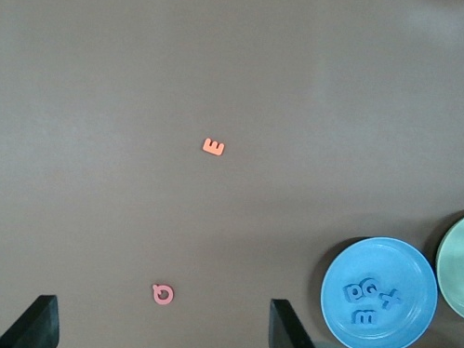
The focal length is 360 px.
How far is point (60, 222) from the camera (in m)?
0.596
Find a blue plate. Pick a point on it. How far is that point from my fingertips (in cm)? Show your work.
Where the fingertips would meet: at (164, 316), depth ≈ 16.4 cm
Blue plate: at (379, 294), depth ≈ 61.0 cm
Ahead = object depth − fingertip depth = 61.0 − 16.4 = 44.6 cm
Right of the fingertips ≈ 34.0 cm
Down from the fingertips ≈ 13.3 cm
Distance = √(ahead² + right² + down²) = √(44.6² + 34.0² + 13.3²) = 57.6 cm
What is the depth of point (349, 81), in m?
0.606
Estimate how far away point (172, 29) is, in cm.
59.2
